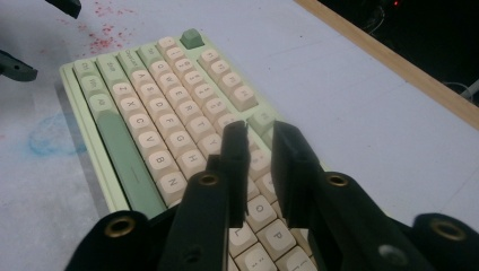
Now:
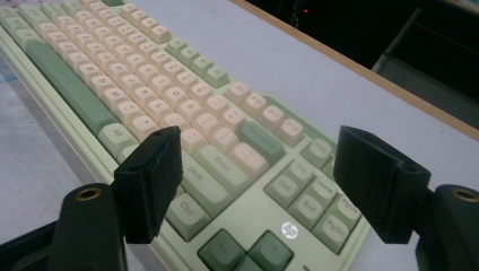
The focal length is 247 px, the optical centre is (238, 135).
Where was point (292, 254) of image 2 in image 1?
out of view
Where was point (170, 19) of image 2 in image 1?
[250, 52]
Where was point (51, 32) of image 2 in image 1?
[124, 97]
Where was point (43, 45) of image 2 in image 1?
[115, 119]
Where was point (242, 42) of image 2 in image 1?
[334, 86]
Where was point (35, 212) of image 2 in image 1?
out of view
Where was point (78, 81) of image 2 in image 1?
[146, 183]
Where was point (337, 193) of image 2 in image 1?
out of view
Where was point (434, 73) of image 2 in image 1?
out of view
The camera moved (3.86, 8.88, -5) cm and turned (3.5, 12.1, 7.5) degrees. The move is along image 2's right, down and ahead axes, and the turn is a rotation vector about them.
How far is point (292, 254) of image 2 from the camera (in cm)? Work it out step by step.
In image 1: out of view, so can't triangulate
Depth by eye ~ 13.7 cm
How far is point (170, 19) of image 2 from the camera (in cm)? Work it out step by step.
In image 1: (250, 52)
Lens distortion: small
Without the rotation = (250, 52) rotated by (-3.5, -12.1, -7.5) degrees = (188, 70)
Shift in y = 70 - 19 = 51 px
Pixels from centre = 70 - 135 = -65 px
Depth = (focal length * move down - pixels from centre * move ahead) / shift = (247 * 8.88 - (-65) * (-5)) / 51 = (2193.36 - 325) / 51 = 1868.36 / 51 = 36.6 cm
